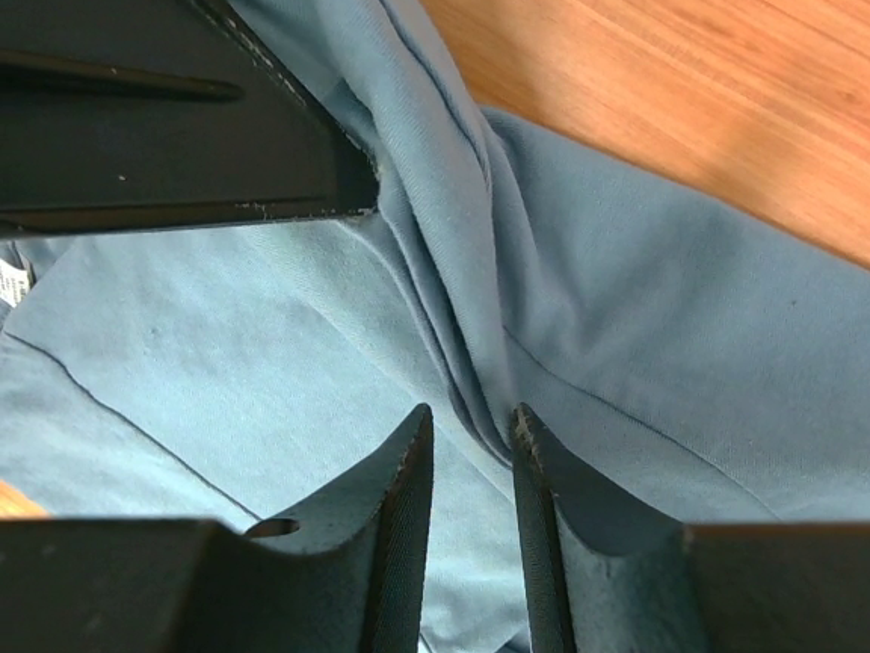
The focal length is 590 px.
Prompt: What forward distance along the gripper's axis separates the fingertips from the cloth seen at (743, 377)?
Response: That'd be 0.009 m.

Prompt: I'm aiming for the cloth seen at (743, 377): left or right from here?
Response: Looks like right.

